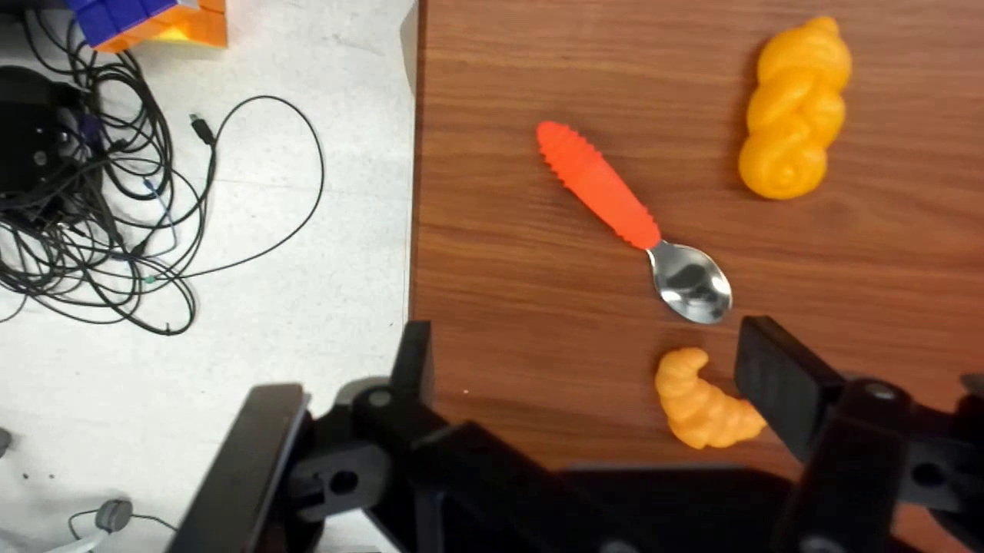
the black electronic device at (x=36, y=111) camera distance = 103 cm
